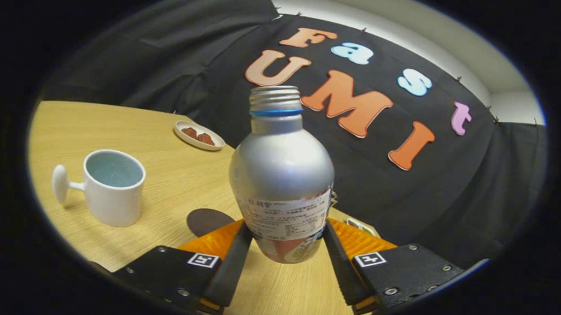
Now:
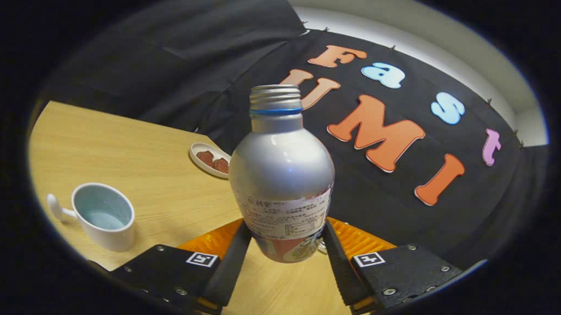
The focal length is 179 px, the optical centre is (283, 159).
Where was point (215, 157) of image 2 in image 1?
[198, 132]
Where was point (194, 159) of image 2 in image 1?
[180, 134]
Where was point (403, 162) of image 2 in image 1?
[373, 129]
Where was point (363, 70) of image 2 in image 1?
[332, 49]
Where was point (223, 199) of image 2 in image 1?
[212, 168]
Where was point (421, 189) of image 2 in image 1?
[394, 154]
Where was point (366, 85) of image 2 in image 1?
[335, 62]
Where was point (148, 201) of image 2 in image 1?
[148, 173]
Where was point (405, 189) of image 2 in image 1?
[379, 153]
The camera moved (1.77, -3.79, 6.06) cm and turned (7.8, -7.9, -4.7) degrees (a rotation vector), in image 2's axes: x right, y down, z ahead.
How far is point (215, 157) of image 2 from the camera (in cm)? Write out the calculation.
Match in image 1: (198, 132)
Lens distortion: too large to triangulate
Depth: about 69.5 cm
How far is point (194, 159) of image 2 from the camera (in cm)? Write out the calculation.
Match in image 1: (180, 134)
Lens distortion: too large to triangulate
Depth: about 52.8 cm
